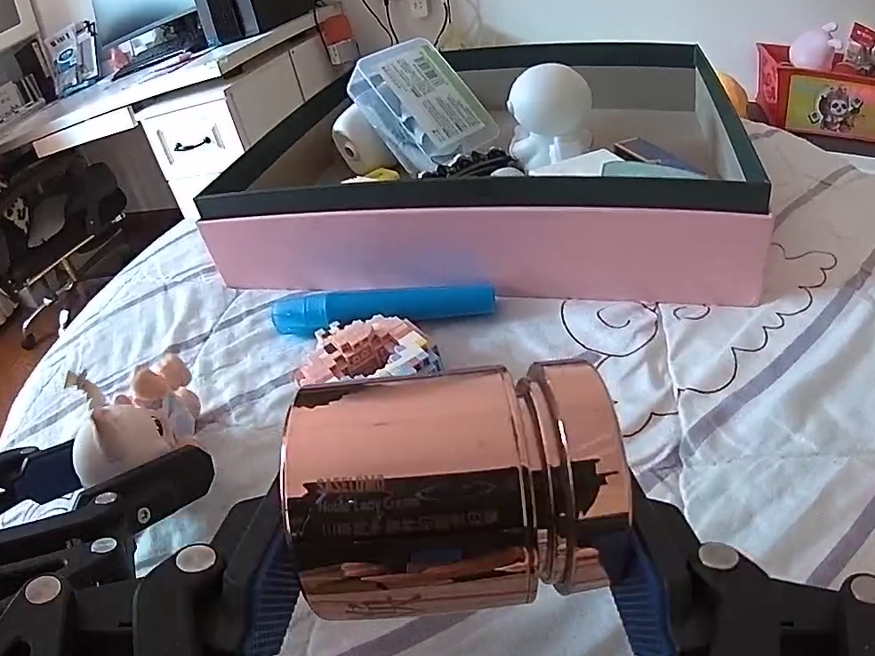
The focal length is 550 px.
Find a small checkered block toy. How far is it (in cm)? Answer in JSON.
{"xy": [381, 347], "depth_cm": 20.8}
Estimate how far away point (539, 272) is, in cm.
23.2
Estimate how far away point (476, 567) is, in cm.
8.4
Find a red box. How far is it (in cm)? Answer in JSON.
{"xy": [835, 102], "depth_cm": 91.3}
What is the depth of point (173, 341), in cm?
26.0
